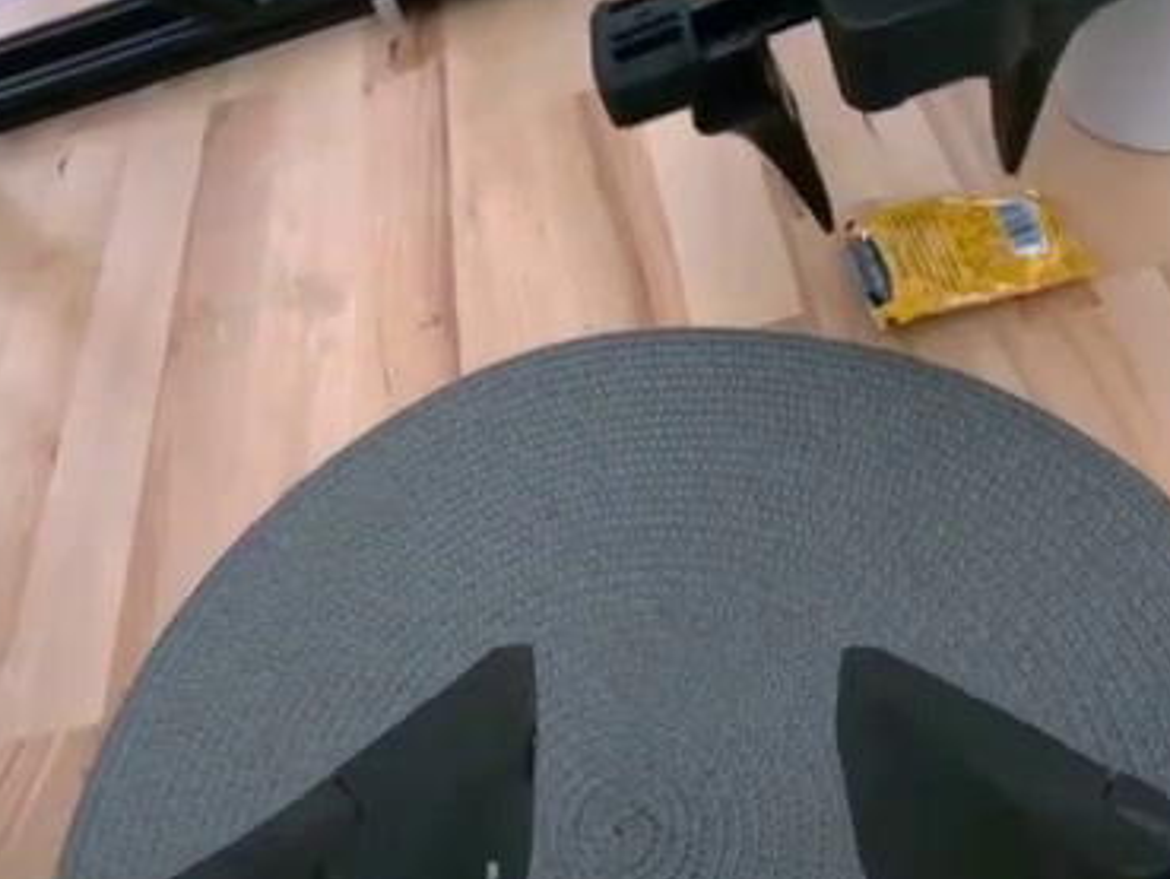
- camera depth of the yellow tea packet: 0.366 m
- the yellow tea packet overall length: 0.071 m
